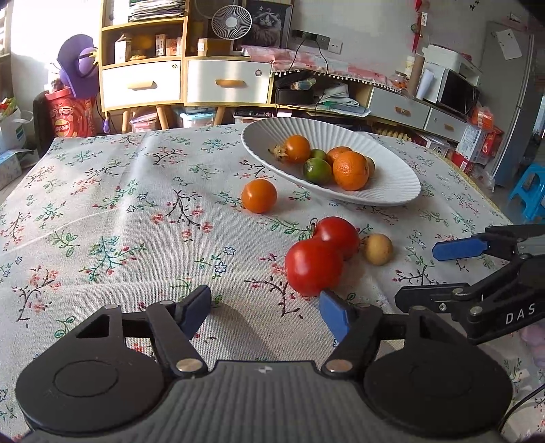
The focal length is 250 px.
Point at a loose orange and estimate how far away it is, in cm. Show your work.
Location: (258, 196)
Endpoints: (244, 186), (274, 205)
Span in the image = sqrt((274 - 244)^2 + (205 - 186)^2) = 36 px
Actual span: about 3.1 cm
Distance = focal length * actual span / span in the image = 250 * 3.1 / 36 = 21.5 cm
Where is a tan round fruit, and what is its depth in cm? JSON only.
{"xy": [377, 249], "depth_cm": 18.3}
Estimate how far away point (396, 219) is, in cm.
25.0
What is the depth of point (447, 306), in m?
0.116
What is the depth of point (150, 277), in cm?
16.3
